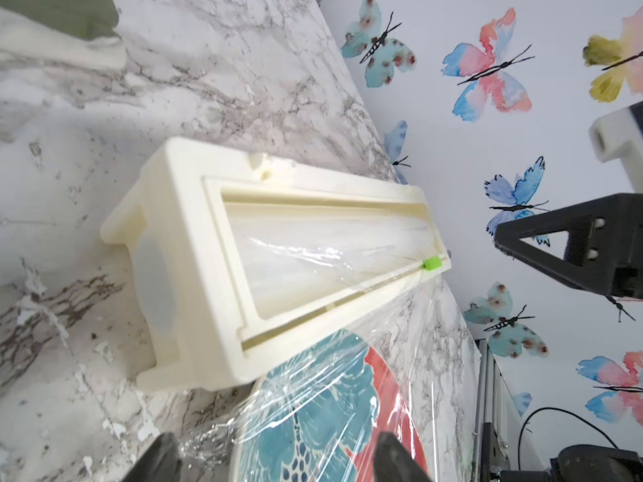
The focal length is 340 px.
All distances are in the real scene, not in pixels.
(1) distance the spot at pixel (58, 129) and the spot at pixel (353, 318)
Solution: 7.3 in.
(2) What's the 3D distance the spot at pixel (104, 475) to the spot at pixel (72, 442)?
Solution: 0.8 in.
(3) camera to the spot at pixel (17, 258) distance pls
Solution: 5.0 in.
